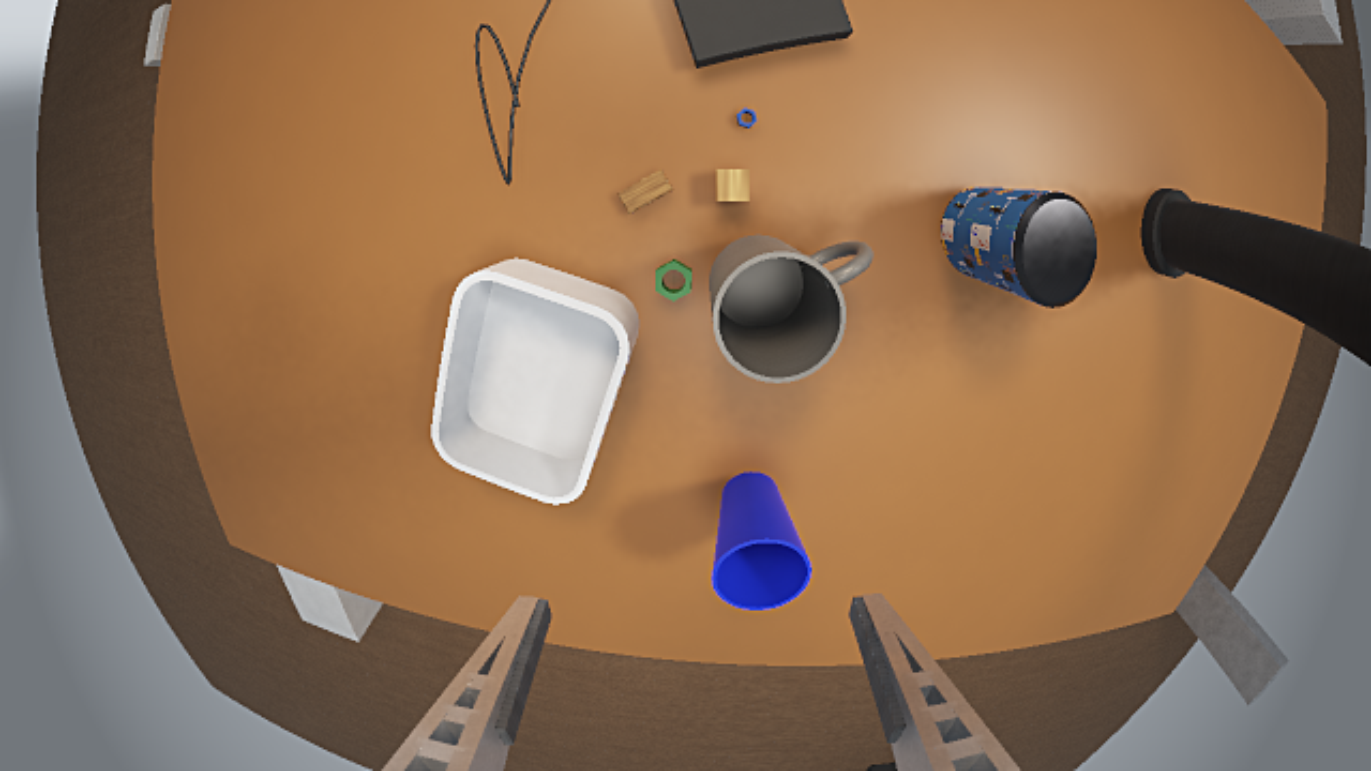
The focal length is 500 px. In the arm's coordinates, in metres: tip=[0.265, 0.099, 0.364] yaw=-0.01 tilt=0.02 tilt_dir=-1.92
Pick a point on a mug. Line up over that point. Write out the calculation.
Mug: at (780, 305)
Where the gripper would land: (699, 300)
Gap right in the image ≈ 0.061 m
Gap up in the image ≈ -0.003 m
Image right, in the arm's axes = (cos(yaw), sin(yaw)) = (cos(-0.01), sin(-0.01)) = (1.000, -0.010)
Image up, in the arm's axes = (-sin(yaw), cos(yaw)) = (0.010, 1.000)
Move = gap right × image right + gap up × image up = 0.061 × (1.000, -0.010) + (-0.003) × (0.010, 1.000) = (0.061, -0.004) m
New position = tip + move = (0.265, 0.099) + (0.061, -0.004) = (0.326, 0.095) m
Length of the move = √(0.061² + (-0.004)²) = 0.061 m
Lined up already (within 0.02 m)? 0.061 ≥ 0.02, so no
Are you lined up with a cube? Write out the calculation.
Cube: at (731, 185)
Where the gripper would land: (699, 300)
Gap right in the image ≈ 0.022 m
Gap up in the image ≈ 0.085 m
Image right, in the arm's axes = (cos(yaw), sin(yaw)) = (cos(-0.01), sin(-0.01)) = (1.000, -0.010)
Image up, in the arm's axes = (-sin(yaw), cos(yaw)) = (0.010, 1.000)
Move = gap right × image right + gap up × image up = 0.022 × (1.000, -0.010) + 0.085 × (0.010, 1.000) = (0.023, 0.085) m
New position = tip + move = (0.265, 0.099) + (0.023, 0.085) = (0.288, 0.184) m
Length of the move = √(0.023² + 0.085²) = 0.088 m
Lined up (within 0.02 m)? 0.088 ≥ 0.02, so no
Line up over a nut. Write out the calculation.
Nut: at (673, 292)
Where the gripper would land: (699, 300)
Gap right in the image ≈ -0.019 m
Gap up in the image ≈ 0.008 m
Image right, in the arm's axes = (cos(yaw), sin(yaw)) = (cos(-0.01), sin(-0.01)) = (1.000, -0.010)
Image up, in the arm's axes = (-sin(yaw), cos(yaw)) = (0.010, 1.000)
Move = gap right × image right + gap up × image up = -0.019 × (1.000, -0.010) + 0.008 × (0.010, 1.000) = (-0.019, 0.008) m
New position = tip + move = (0.265, 0.099) + (-0.019, 0.008) = (0.246, 0.107) m
Length of the move = √((-0.019)² + 0.008²) = 0.021 m
Lined up already (within 0.02 m)? 0.021 ≥ 0.02, so no
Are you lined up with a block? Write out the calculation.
Block: at (645, 191)
Where the gripper would land: (699, 300)
Gap right in the image ≈ -0.037 m
Gap up in the image ≈ 0.082 m
Image right, in the arm's axes = (cos(yaw), sin(yaw)) = (cos(-0.01), sin(-0.01)) = (1.000, -0.010)
Image up, in the arm's axes = (-sin(yaw), cos(yaw)) = (0.010, 1.000)
Move = gap right × image right + gap up × image up = -0.037 × (1.000, -0.010) + 0.082 × (0.010, 1.000) = (-0.036, 0.082) m
New position = tip + move = (0.265, 0.099) + (-0.036, 0.082) = (0.229, 0.181) m
Length of the move = √((-0.036)² + 0.082²) = 0.090 m
Lined up (within 0.02 m)? 0.090 ≥ 0.02, so no
